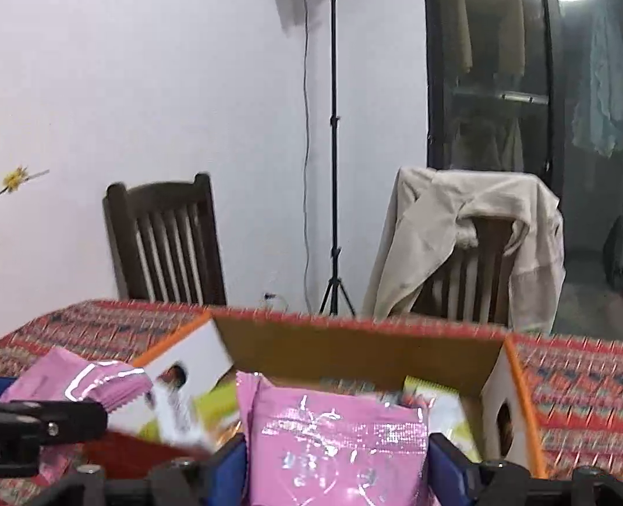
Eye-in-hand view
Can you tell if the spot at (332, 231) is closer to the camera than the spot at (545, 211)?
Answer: No.
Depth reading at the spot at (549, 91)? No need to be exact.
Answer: About 6 feet.
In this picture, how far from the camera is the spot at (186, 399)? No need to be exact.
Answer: About 1 foot.
